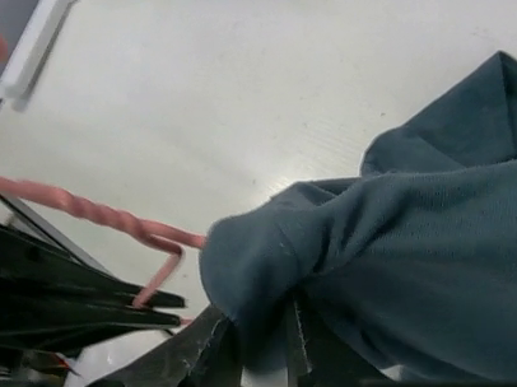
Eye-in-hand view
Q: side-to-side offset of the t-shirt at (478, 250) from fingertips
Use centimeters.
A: 6.1 cm right to line up with the t-shirt at (478, 250).
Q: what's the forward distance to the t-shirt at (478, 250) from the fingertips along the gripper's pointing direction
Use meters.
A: Around 0.006 m to go.
